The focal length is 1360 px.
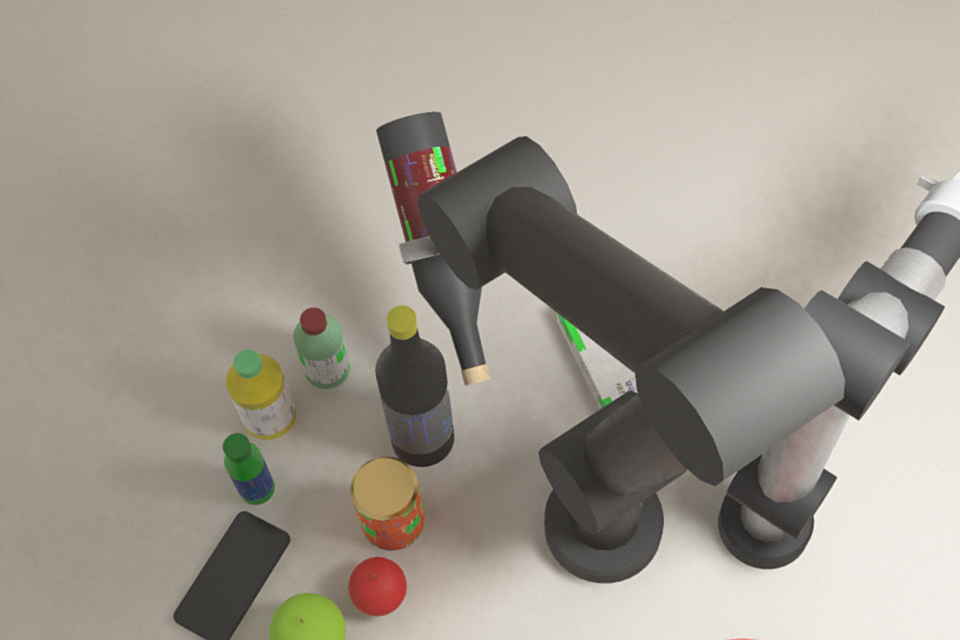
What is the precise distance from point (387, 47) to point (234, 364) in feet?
1.963

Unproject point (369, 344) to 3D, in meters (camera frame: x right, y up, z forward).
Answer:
(-0.137, -0.030, 1.685)

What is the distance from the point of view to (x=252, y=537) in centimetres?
156.4

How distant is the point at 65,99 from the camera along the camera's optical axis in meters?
1.880

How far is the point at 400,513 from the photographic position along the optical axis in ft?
4.811

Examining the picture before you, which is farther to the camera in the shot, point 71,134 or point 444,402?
point 71,134

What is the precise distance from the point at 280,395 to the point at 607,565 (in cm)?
41.6

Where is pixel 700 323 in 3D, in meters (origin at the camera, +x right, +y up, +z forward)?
(0.162, -0.003, 1.002)

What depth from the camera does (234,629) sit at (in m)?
1.515

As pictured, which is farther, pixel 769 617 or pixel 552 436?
pixel 552 436

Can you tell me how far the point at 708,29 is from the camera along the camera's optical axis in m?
1.900

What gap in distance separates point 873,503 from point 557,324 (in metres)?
0.429

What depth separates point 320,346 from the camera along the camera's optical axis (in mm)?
1574

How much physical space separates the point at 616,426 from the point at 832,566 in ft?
1.527

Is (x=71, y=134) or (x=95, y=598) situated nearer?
(x=95, y=598)

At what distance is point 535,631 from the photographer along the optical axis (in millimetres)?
1510

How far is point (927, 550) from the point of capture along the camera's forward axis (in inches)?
60.56

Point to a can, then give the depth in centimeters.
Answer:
[388,503], 147.0 centimeters
